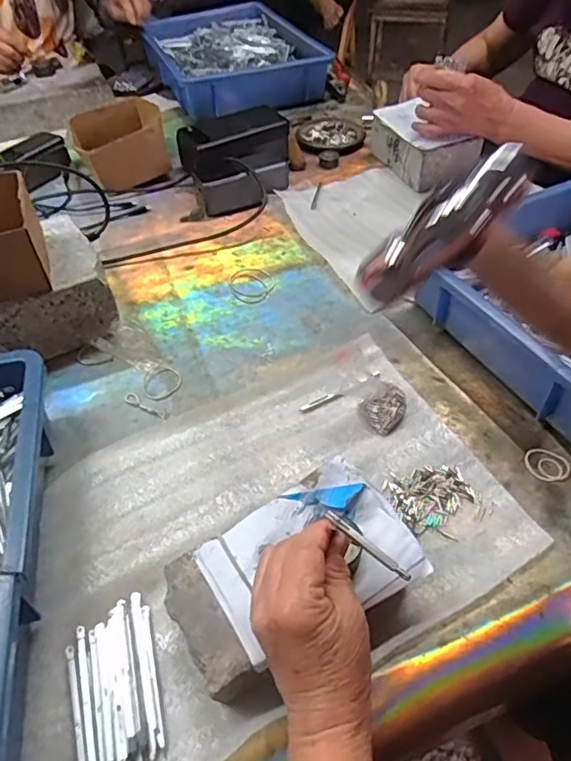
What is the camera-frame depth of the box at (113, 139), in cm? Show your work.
Opposite edges: (74, 147), (161, 116)
Physical span across the view ≈ 14.4 cm
Span in the image = √((161 - 74)² + (147 - 116)²) = 92 px
Focal length ≈ 540 px
Distance = focal length × physical span / span in the image = 540 × 14.4 / 92 = 84.5 cm
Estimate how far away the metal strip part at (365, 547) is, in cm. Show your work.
Opposite edges: (326, 511), (408, 581)
Physical span across the view ≈ 6.3 cm
Span in the image = √((408 - 326)² + (581 - 511)²) = 108 px
Distance = focal length × physical span / span in the image = 540 × 6.3 / 108 = 31.5 cm
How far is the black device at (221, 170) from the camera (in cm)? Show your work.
Opposite edges: (179, 156), (289, 131)
Physical span across the view ≈ 16.5 cm
Span in the image = √((289 - 179)² + (156 - 131)²) = 113 px
Distance = focal length × physical span / span in the image = 540 × 16.5 / 113 = 78.8 cm
